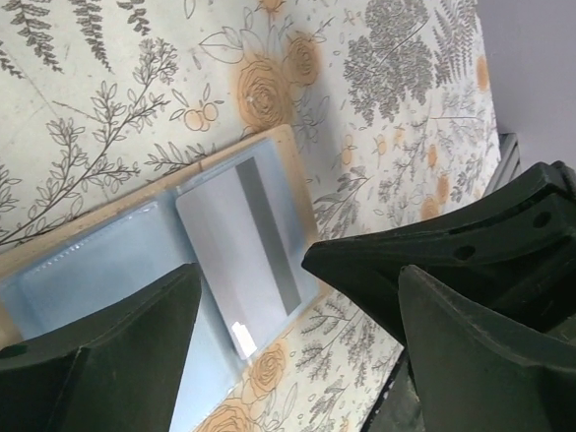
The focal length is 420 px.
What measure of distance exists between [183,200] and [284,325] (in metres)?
0.09

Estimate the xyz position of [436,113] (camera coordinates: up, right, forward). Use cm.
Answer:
(9.5, 13.9, 38.7)

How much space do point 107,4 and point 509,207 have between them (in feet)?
0.59

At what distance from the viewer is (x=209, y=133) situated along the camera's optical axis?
195 millimetres

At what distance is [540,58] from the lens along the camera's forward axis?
52.0 cm

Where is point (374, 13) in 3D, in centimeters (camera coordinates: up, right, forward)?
(14.5, 6.2, 30.0)

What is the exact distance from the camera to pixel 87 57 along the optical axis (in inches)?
6.05

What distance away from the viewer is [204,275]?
18.4 centimetres

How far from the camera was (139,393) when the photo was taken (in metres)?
0.10

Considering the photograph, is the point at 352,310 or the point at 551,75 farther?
the point at 551,75

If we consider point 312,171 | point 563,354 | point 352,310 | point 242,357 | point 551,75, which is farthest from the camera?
point 551,75

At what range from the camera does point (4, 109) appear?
13.5cm

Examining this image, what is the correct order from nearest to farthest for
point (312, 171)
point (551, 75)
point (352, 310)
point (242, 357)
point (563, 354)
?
point (563, 354) < point (242, 357) < point (312, 171) < point (352, 310) < point (551, 75)

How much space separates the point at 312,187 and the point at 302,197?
14mm

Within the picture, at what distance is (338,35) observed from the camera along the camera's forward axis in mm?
268

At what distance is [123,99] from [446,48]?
0.34 meters

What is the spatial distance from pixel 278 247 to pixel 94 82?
11.4 cm

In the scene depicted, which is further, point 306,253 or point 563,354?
point 306,253

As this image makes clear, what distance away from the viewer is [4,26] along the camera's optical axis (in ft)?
0.44

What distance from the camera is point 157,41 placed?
6.85 inches

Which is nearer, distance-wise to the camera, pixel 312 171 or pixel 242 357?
pixel 242 357

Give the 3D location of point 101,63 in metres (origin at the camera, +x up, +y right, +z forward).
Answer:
(0.056, -0.068, 0.158)

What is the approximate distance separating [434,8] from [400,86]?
10.7cm
